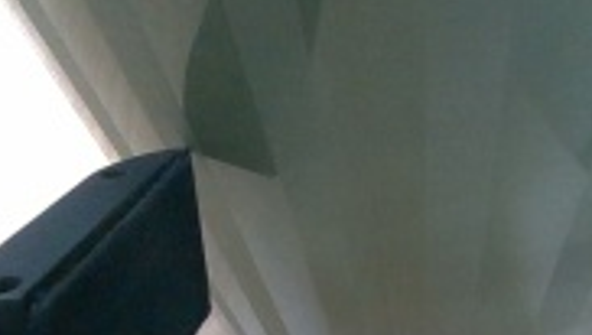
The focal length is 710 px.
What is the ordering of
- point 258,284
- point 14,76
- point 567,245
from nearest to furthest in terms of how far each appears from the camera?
point 567,245 < point 258,284 < point 14,76

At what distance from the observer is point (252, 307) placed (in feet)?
0.470

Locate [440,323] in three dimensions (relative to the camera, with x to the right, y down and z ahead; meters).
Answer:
(0.026, 0.028, 0.124)

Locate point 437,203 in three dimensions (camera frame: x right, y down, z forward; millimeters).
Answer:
(20, 5, 99)

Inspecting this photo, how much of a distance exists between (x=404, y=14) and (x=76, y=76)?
55 millimetres

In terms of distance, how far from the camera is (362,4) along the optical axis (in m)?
0.067

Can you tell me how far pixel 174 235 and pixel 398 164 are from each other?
3.0 centimetres

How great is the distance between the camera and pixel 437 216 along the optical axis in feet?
0.332

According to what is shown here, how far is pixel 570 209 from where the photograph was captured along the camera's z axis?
0.097 metres

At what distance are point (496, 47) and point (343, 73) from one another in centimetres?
1.6

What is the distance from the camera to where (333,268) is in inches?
4.22

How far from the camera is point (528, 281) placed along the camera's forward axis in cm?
11.1

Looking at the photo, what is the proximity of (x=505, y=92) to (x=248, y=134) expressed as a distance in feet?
0.102

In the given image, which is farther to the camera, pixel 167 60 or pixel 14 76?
pixel 14 76

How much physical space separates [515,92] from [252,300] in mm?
76

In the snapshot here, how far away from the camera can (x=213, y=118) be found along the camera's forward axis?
0.293 ft

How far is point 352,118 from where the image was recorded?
0.297 feet

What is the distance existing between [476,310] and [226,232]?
4.4 cm

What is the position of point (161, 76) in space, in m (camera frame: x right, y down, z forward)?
(-0.015, -0.010, 0.088)

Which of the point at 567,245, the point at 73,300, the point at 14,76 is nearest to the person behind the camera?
the point at 73,300

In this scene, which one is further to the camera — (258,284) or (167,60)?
(258,284)

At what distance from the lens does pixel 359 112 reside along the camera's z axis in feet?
0.294
